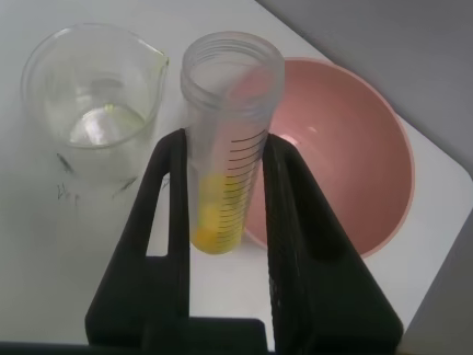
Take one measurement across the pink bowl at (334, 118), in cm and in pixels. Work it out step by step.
True span ≈ 13.9 cm
Opposite edges: (287, 59), (403, 220)
Span in pixels = √((403 - 287)² + (220 - 59)²) = 198 px
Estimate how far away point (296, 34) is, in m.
0.362
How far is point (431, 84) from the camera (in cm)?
30.5
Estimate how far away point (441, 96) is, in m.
0.307
